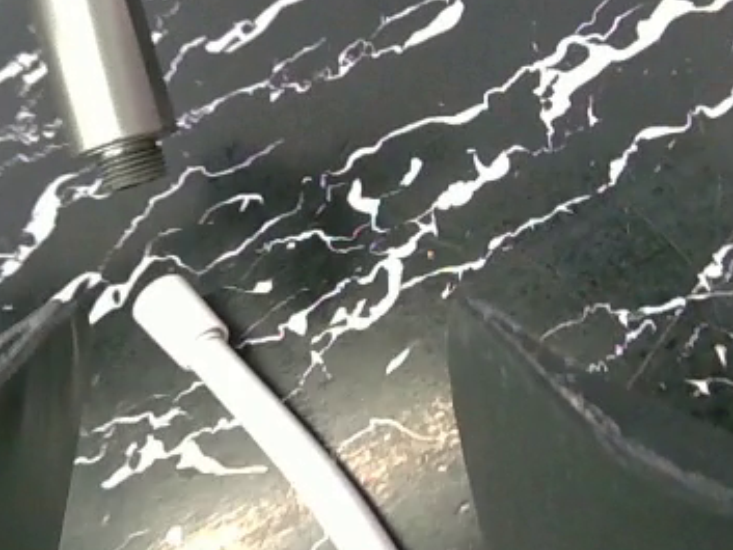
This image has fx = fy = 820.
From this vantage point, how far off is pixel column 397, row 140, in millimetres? 301
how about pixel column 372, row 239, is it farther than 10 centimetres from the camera yes
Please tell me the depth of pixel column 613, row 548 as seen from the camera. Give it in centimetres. 8.0
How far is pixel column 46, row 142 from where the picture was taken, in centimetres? 36.7
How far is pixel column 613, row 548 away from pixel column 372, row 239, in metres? 0.215
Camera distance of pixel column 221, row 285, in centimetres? 30.4
